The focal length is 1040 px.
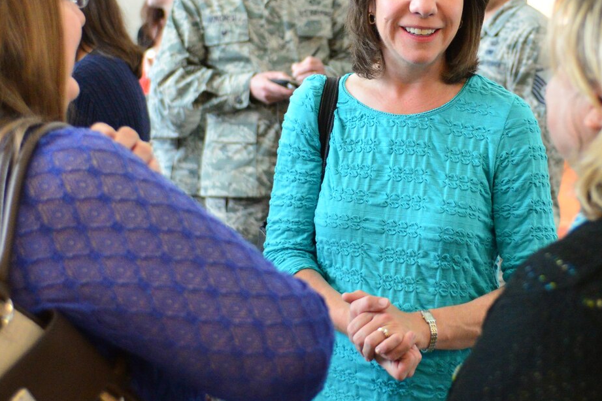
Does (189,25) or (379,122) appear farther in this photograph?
(189,25)

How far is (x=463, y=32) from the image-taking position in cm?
170

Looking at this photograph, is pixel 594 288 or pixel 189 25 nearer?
pixel 594 288

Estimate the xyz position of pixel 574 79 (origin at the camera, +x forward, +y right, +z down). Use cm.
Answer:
(107, 29, -13)

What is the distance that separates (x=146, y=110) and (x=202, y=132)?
0.99 metres

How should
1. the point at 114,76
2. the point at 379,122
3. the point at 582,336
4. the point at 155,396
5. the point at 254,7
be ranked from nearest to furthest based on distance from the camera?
the point at 582,336 < the point at 155,396 < the point at 379,122 < the point at 114,76 < the point at 254,7

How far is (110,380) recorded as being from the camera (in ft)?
3.40

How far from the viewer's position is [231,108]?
3407mm

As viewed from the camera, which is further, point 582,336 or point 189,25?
point 189,25

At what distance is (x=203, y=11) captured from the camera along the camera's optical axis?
3.49 metres

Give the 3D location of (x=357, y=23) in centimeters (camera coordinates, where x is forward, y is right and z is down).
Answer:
(172, 9, -29)

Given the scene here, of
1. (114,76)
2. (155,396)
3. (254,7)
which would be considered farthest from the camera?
(254,7)

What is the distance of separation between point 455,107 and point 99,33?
1352mm

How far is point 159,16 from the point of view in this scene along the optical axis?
15.8 ft

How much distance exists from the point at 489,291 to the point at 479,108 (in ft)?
0.96

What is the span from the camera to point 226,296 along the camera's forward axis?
1.04 m

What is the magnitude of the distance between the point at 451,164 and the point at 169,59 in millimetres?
2071

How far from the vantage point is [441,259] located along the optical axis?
1.59 metres

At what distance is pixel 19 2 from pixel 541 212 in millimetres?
859

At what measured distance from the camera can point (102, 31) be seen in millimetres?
2728

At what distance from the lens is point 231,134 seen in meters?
3.46

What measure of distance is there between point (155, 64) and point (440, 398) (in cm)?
219

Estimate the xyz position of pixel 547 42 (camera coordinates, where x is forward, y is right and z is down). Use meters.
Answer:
(1.13, 0.27, -0.17)
